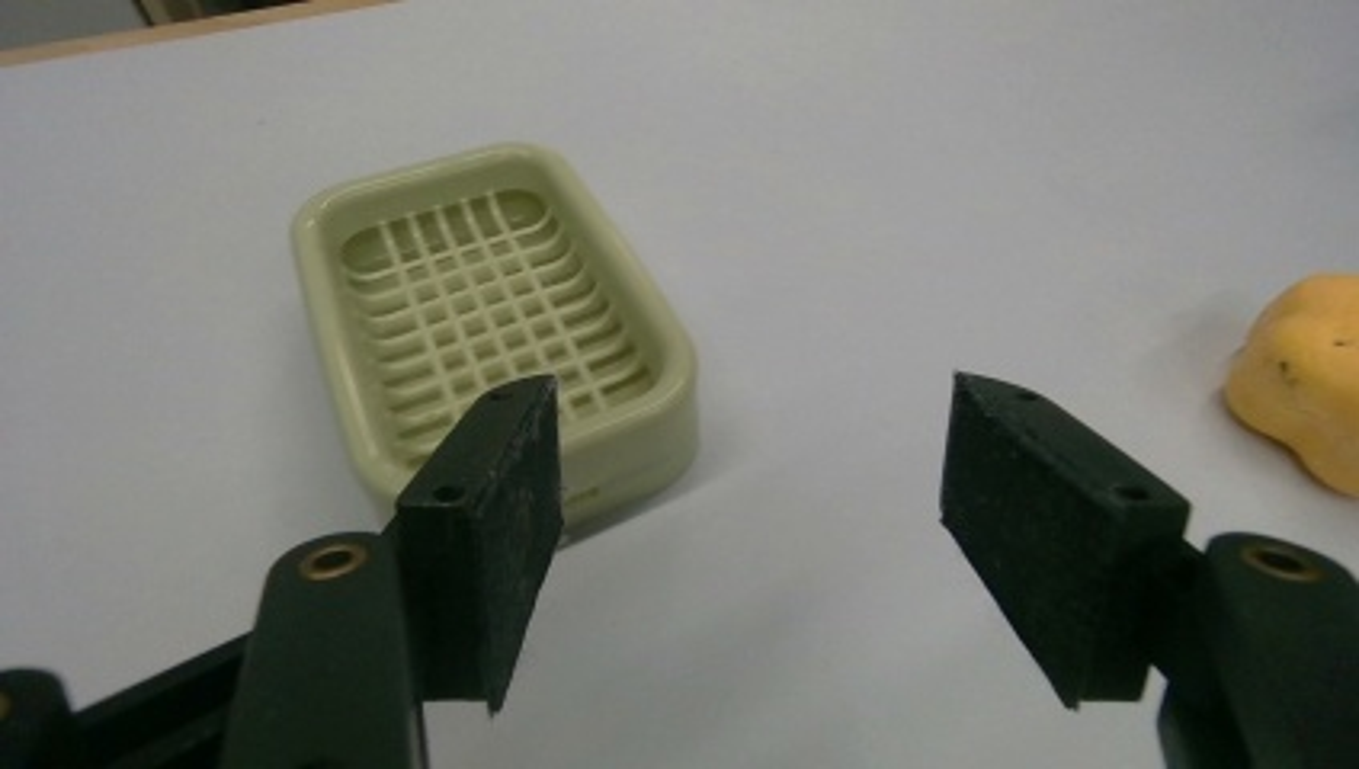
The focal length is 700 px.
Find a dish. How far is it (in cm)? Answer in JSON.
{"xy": [485, 322], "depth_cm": 19.8}
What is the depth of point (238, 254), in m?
0.237
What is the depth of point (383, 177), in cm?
21.3
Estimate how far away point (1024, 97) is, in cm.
31.8
